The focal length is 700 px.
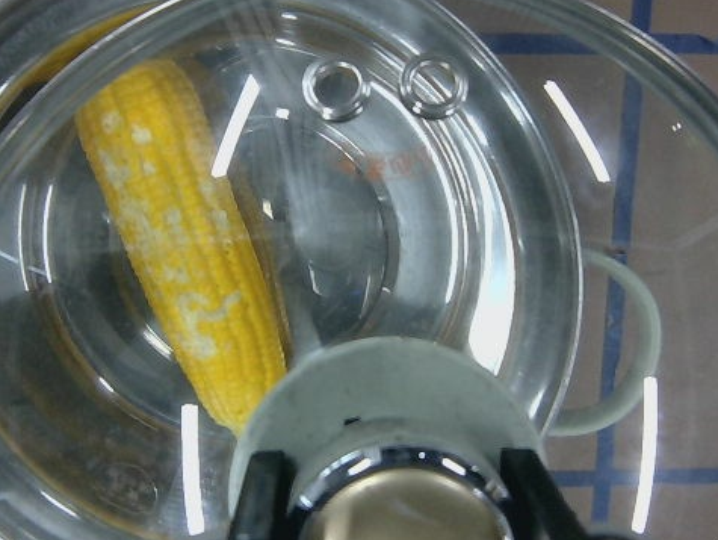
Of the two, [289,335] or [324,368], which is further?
[289,335]

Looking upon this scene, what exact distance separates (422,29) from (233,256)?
113 mm

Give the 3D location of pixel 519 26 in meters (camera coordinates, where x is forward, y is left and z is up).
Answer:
(0.346, -0.080, 0.121)

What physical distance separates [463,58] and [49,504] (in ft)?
0.637

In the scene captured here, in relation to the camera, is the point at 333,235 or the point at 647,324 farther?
the point at 333,235

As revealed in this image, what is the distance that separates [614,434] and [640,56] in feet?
0.909

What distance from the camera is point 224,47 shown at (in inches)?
8.47

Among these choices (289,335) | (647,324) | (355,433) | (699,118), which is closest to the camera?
(355,433)

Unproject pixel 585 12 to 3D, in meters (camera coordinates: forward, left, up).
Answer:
(0.182, -0.059, 0.067)

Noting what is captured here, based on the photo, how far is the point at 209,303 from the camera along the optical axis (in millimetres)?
270

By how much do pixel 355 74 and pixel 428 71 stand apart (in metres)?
0.024

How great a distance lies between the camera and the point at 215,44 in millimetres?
208

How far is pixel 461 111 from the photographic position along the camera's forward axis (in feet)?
0.761

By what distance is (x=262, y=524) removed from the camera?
0.123 metres

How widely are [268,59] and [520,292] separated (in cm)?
13.0

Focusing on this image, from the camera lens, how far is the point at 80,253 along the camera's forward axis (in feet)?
0.814

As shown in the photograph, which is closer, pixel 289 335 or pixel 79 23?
pixel 79 23

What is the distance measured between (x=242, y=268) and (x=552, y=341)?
0.396ft

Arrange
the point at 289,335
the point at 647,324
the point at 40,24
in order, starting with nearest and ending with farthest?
1. the point at 40,24
2. the point at 647,324
3. the point at 289,335

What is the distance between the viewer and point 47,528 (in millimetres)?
226

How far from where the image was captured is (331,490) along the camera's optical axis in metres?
0.130

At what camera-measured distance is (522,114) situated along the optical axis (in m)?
0.230

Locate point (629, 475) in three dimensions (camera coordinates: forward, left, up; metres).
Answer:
(0.411, -0.154, -0.117)
